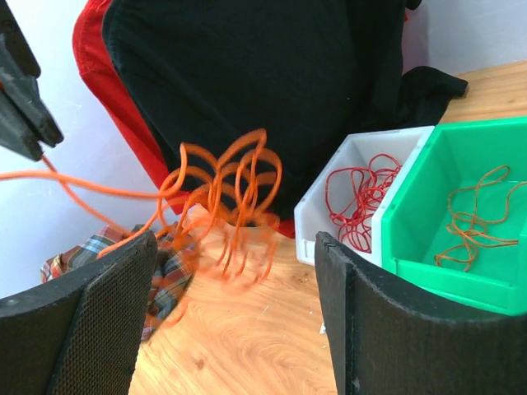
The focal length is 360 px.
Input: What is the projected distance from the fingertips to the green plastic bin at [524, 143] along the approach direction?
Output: 17.2 cm
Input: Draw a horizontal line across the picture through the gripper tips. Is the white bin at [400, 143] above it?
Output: yep
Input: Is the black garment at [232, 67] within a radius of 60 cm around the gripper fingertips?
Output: yep
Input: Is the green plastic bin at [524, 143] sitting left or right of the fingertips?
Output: right
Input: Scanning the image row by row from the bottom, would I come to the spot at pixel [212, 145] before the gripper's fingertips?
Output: nope
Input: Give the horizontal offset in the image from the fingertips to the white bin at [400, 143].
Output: right 18.7 cm
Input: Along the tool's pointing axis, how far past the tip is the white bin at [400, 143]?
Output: 24.3 cm
